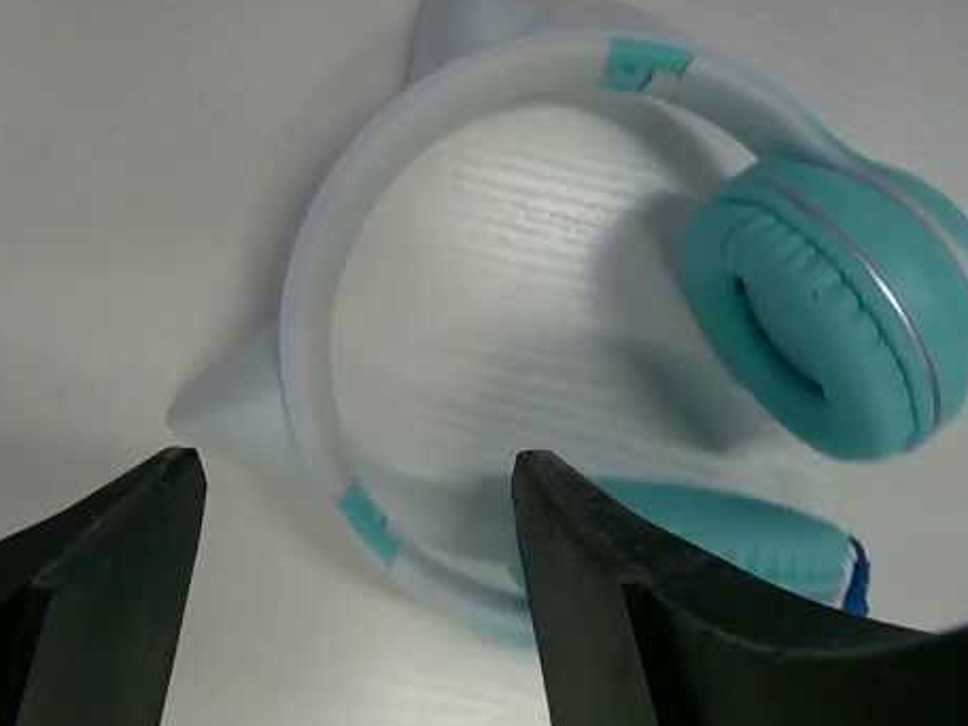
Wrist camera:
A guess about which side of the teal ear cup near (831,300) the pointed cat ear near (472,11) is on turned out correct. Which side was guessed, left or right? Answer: left
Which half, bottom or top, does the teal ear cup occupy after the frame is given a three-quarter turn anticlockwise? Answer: bottom
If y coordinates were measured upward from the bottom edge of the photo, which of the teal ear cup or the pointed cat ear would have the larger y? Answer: the pointed cat ear
